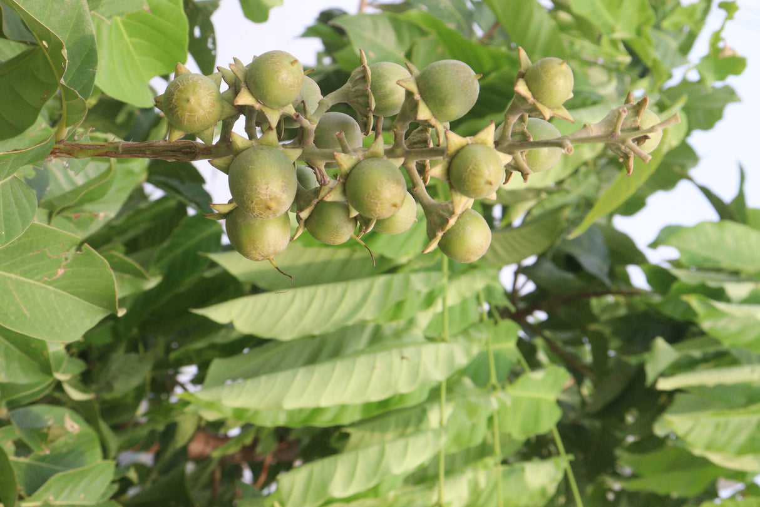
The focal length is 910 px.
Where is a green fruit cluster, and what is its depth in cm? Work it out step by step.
Location: (361, 163)
Edges: (171, 137), (657, 141)
Size in the image = √((657 − 171)² + (141 − 137)²) = 486 px
Actual size ≈ 15.0 cm
Depth = focal length × actual size / size in the image = 910 × 15.0 / 486 = 28.1 cm
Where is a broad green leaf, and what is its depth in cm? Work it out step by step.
Location: (344, 378)
Edges: (193, 397), (471, 355)
Size in the image = √((471 − 193)² + (397 − 355)²) = 281 px
Actual size ≈ 14.0 cm
Depth = focal length × actual size / size in the image = 910 × 14.0 / 281 = 45.3 cm
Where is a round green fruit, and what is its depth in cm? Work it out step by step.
Location: (263, 181)
Edges: (249, 148), (277, 216)
Size in the image = √((277 − 249)² + (216 − 148)²) = 74 px
Actual size ≈ 2.1 cm
Depth = focal length × actual size / size in the image = 910 × 2.1 / 74 = 25.8 cm
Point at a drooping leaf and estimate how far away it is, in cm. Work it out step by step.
Location: (317, 307)
Edges: (198, 313), (437, 281)
Size in the image = √((437 − 198)² + (313 − 281)²) = 241 px
Actual size ≈ 12.3 cm
Depth = focal length × actual size / size in the image = 910 × 12.3 / 241 = 46.4 cm
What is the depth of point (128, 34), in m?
0.425
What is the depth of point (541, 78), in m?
0.275
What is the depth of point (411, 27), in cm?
57.4
